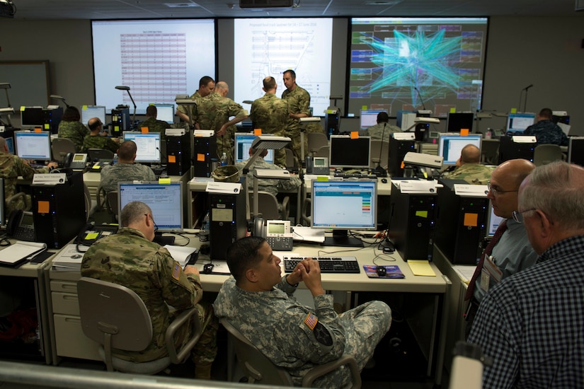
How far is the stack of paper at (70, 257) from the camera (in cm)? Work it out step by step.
Opposite edges: (52, 269), (88, 247)
Actual span ≈ 24.8 cm
Span in the image = √((88 - 52)² + (269 - 247)²) = 42 px
Focal length ≈ 460 px
Depth = focal length × actual span / span in the image = 460 × 24.8 / 42 = 271.6 cm
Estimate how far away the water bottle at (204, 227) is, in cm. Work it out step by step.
Opposite edges: (206, 213), (205, 242)
Actual span ≈ 19.9 cm
Span in the image = √((206 - 205)² + (242 - 213)²) = 29 px
Depth = focal length × actual span / span in the image = 460 × 19.9 / 29 = 315.7 cm
